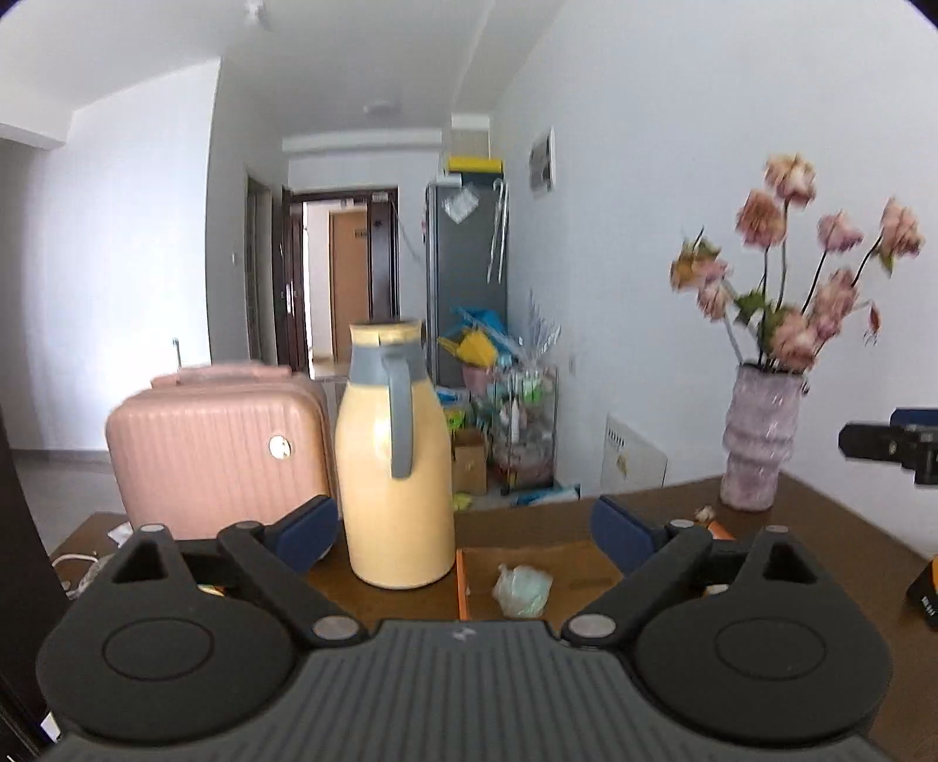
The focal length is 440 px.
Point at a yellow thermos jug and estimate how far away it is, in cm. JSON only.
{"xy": [392, 438], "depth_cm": 41.1}
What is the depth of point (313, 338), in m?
4.778
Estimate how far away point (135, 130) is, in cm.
185.1
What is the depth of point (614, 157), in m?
1.397
